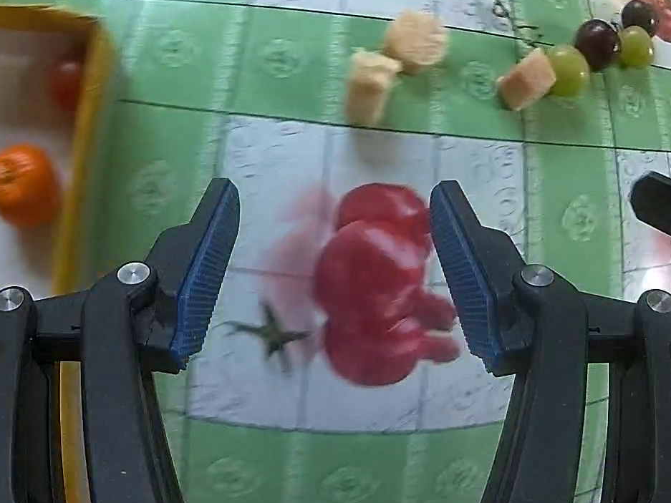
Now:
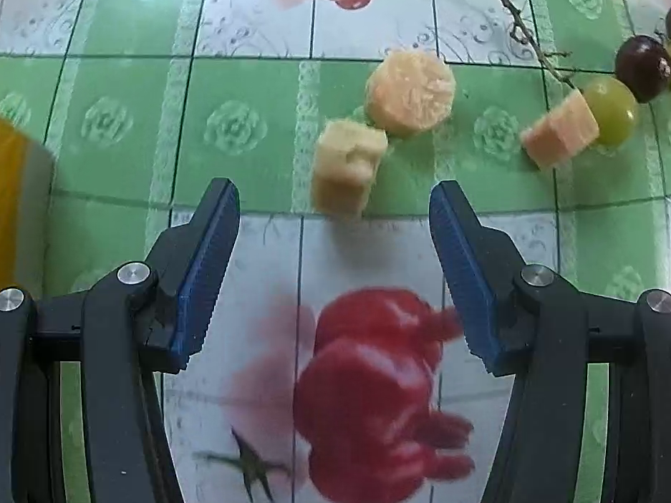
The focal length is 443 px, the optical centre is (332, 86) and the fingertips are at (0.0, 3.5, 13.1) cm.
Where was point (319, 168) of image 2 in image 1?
[345, 92]
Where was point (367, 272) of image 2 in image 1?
[378, 170]
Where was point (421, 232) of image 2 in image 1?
[419, 142]
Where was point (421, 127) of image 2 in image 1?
[422, 64]
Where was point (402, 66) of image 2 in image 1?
[411, 21]
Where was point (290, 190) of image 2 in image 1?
[322, 105]
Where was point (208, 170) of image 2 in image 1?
[256, 88]
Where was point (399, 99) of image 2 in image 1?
[407, 43]
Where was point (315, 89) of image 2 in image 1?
[344, 35]
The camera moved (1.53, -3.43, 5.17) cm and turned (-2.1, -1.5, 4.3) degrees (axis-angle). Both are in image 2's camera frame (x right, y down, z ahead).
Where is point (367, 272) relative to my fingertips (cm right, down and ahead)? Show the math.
Match in image 1: (378, 170)
Lens distortion: too large to triangulate
Depth by eye ≈ 13.8 cm
Right of the camera ≈ 1.2 cm
Down from the camera ≈ 6.2 cm
From the fingertips = (right, down, depth) - fingertips = (1.2, 6.2, 13.8) - (0.0, 3.5, 13.1) = (1.2, 2.7, 0.7) cm
Between the fingers? no
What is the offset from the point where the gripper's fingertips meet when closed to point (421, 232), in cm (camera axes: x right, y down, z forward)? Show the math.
Match in image 1: (419, 142)
Lens distortion: small
With the camera's turn undone = (419, 142) rotated by (2.1, 1.5, -4.3) degrees = (434, 119)
Disparity in y = 119 - 232 = -113 px
Pixels from centre = 119 - 86 = 33 px
Depth = (focal length × move down - pixels from centre × move ahead) / disparity = (443 × (-3.43) - 33 × 5.17) / (-113) = (-1519.49 - 170.61) / (-113) = -1690.1 / (-113) = 15.0 cm
Right of the camera ≈ 3.2 cm
Down from the camera ≈ 5.2 cm
From the fingertips = (right, down, depth) - fingertips = (3.2, 5.2, 15.0) - (0.0, 3.5, 13.1) = (3.2, 1.7, 1.9) cm
Between the fingers? no
